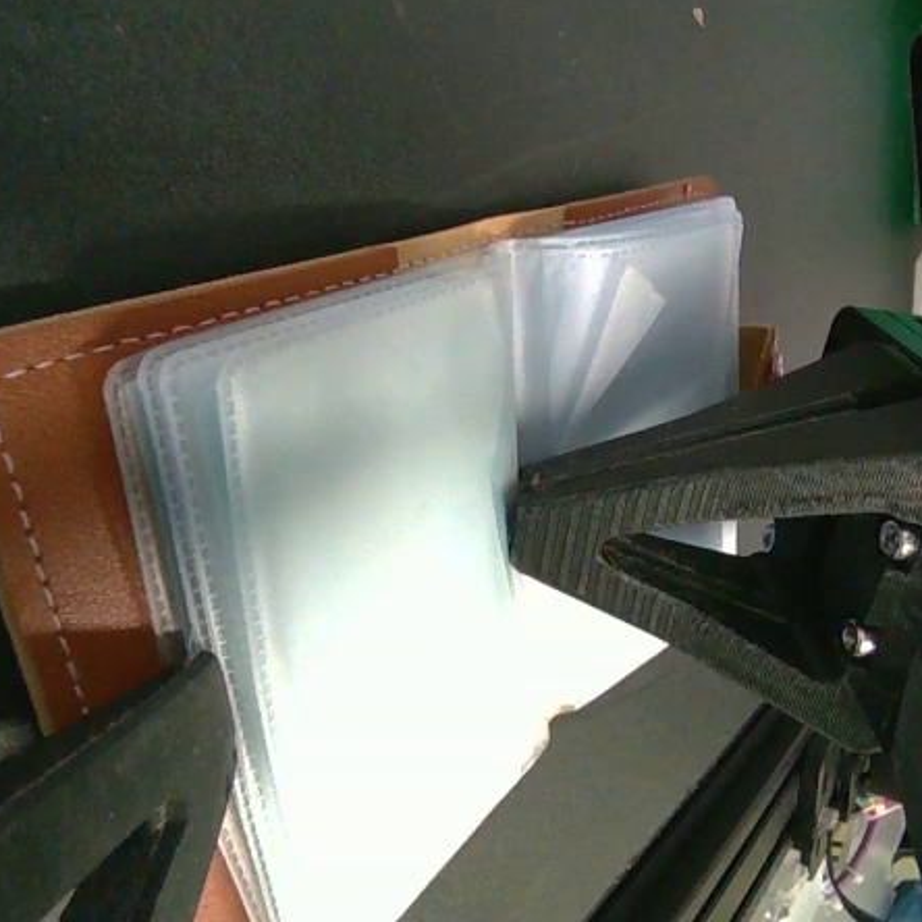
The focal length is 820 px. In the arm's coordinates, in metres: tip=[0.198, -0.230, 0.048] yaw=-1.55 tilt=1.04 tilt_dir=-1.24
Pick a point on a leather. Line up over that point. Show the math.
Leather: pixel (15, 391)
Going straight down, the gripper lands at: (367, 647)
Error right in the image ≈ -0.038 m
Error up in the image ≈ 0.040 m
Image right, in the arm's axes = (cos(yaw), sin(yaw)) = (cos(-1.55), sin(-1.55)) = (0.021, -1.000)
Image up, in the arm's axes = (-sin(yaw), cos(yaw)) = (1.000, 0.021)
Move = error right · image right + error up · image up = -0.038 · (0.021, -1.000) + 0.040 · (1.000, 0.021) = (0.039, 0.039) m
New position = tip + move = (0.198, -0.230) + (0.039, 0.039) = (0.237, -0.191) m
Length of the move = √(0.039² + 0.039²) = 0.055 m
Lined up already (within 0.02 m)? 0.055 ≥ 0.02, so no
